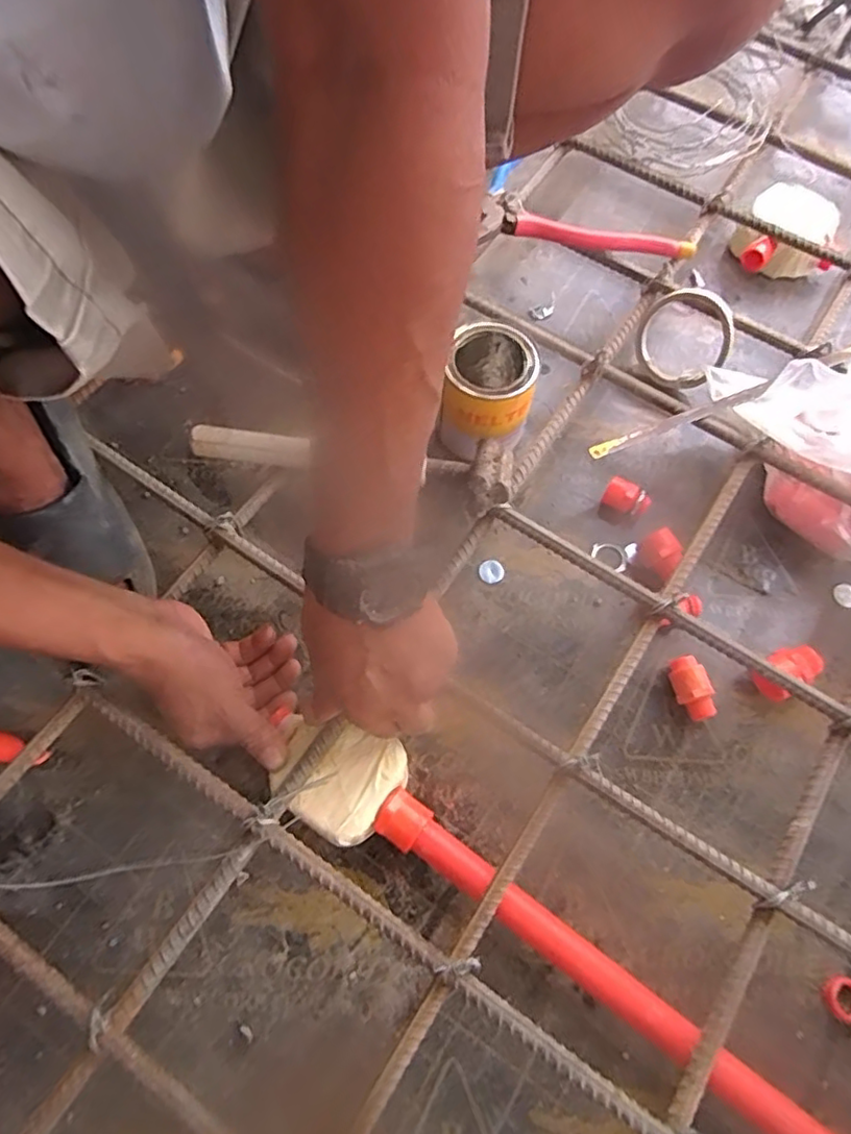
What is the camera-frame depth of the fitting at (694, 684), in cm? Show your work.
Edges: (680, 656), (705, 721)
Physical size across the line of sight ≈ 5.6 cm
Apparent size = sqrt((705 - 680)^2 + (721 - 656)^2) = 70 px
Focal length ≈ 640 px
Depth = focal length * physical size / apparent size = 640 * 5.6 / 70 = 51.2 cm
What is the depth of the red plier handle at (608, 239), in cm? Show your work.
Edges: (501, 221), (691, 257)
Physical size across the line of sight ≈ 18.6 cm
Apparent size = sqrt((691 - 501)^2 + (257 - 221)^2) = 193 px
Depth = focal length * physical size / apparent size = 640 * 18.6 / 193 = 61.7 cm
